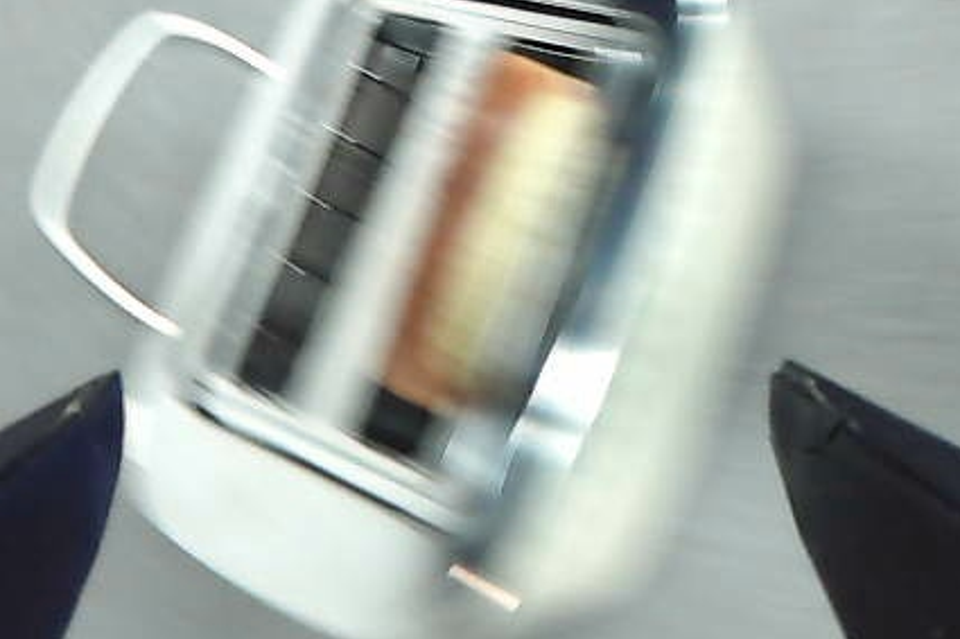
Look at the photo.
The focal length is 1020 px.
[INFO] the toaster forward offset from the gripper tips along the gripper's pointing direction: 0.170 m
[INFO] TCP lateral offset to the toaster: left by 0.007 m
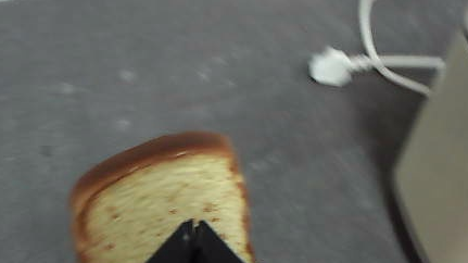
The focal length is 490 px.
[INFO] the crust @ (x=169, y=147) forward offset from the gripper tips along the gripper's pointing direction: 0.151 m
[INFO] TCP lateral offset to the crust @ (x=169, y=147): left by 0.014 m
